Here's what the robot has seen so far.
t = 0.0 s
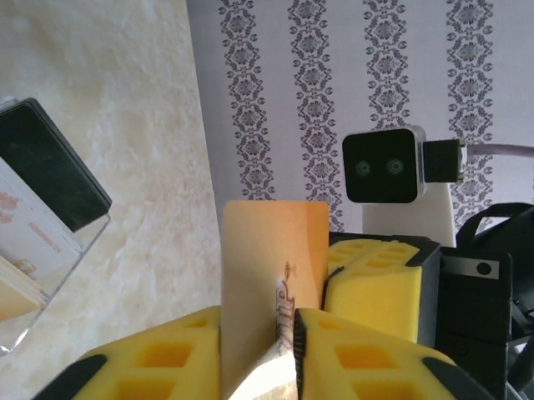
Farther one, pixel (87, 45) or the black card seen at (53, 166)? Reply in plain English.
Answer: Pixel (87, 45) is deeper.
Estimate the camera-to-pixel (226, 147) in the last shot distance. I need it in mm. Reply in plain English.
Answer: That's 677 mm.
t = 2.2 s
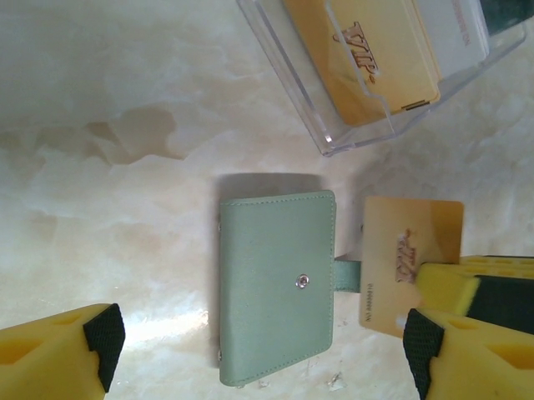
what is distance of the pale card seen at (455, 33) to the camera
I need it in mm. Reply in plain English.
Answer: Somewhere near 167 mm.
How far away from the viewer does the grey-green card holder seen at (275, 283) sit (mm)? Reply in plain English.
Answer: I'd estimate 184 mm.
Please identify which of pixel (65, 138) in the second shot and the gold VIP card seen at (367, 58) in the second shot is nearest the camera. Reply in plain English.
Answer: pixel (65, 138) in the second shot
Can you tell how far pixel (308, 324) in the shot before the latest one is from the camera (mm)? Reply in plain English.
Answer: Its depth is about 78 mm.
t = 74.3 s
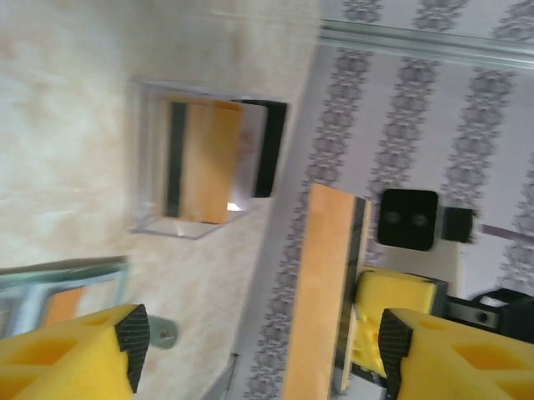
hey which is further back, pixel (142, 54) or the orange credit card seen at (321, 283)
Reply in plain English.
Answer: Pixel (142, 54), by depth.
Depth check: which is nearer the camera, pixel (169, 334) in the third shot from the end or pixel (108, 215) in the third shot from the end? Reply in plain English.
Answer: The closer one is pixel (169, 334) in the third shot from the end.
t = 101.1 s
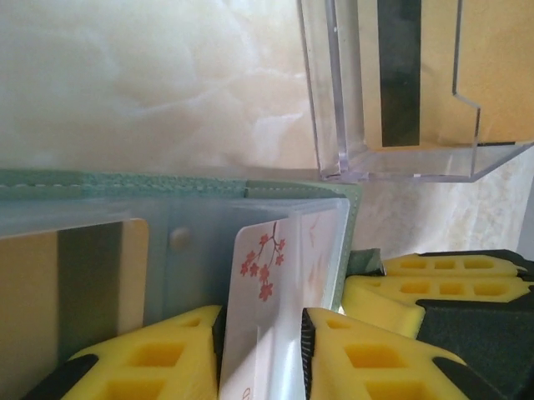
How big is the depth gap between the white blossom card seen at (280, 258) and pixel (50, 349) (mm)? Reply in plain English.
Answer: My estimate is 31 mm.
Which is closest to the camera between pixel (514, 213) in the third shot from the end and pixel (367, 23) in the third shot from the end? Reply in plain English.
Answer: Pixel (367, 23) in the third shot from the end, I think.
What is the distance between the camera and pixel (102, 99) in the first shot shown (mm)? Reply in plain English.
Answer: Roughly 339 mm from the viewpoint.
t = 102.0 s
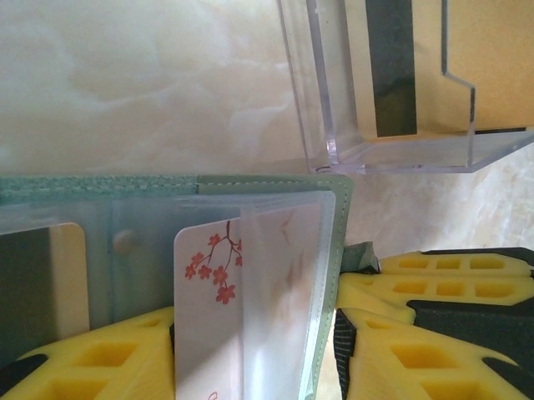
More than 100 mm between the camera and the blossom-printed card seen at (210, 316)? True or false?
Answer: False.
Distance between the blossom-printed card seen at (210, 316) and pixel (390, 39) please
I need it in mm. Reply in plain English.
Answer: Somewhere around 101 mm.
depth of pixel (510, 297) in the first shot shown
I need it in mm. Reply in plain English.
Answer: Roughly 150 mm.
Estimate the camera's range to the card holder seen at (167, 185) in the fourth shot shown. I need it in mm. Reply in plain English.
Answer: The card holder seen at (167, 185) in the fourth shot shown sits about 82 mm away.
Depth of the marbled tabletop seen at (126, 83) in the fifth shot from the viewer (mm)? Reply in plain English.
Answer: Somewhere near 77 mm.
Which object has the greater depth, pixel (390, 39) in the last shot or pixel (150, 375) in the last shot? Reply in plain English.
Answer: pixel (390, 39) in the last shot
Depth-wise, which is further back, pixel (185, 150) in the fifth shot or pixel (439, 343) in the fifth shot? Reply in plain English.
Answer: The farther one is pixel (185, 150) in the fifth shot.
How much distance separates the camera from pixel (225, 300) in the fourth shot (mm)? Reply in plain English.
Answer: About 95 mm.
